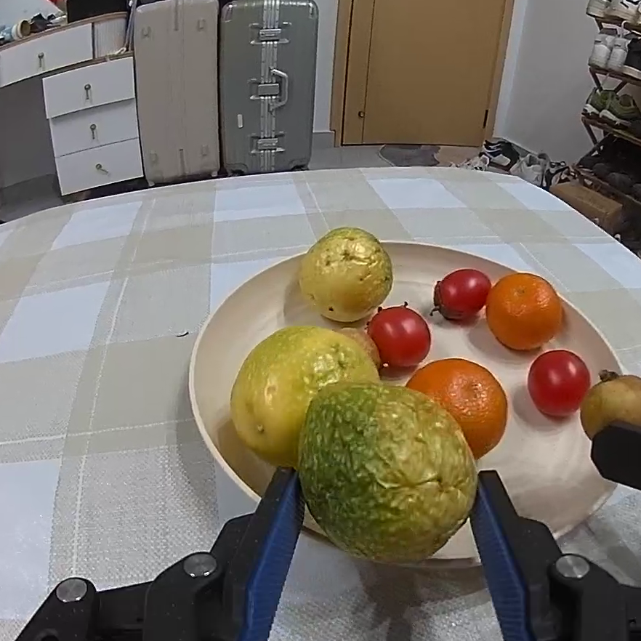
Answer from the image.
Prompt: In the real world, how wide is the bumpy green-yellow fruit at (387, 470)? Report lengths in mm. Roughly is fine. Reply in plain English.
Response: Looks like 45 mm.

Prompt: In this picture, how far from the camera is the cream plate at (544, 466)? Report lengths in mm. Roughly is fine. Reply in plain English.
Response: About 180 mm.

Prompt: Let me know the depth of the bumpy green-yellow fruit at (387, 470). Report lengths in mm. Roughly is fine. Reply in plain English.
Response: Roughly 100 mm from the viewpoint.

